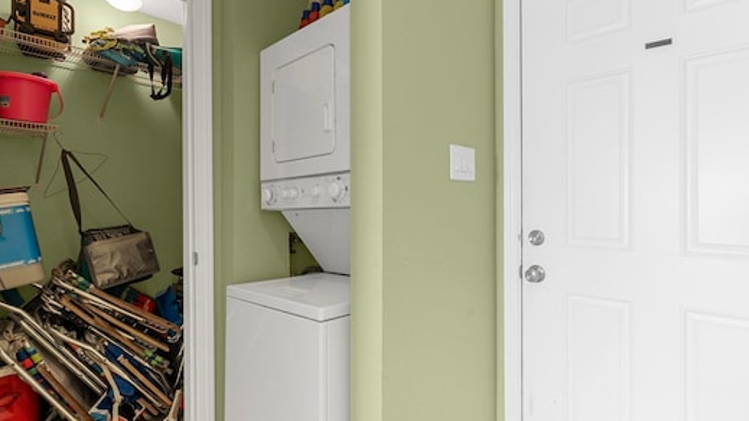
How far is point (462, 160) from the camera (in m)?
1.516
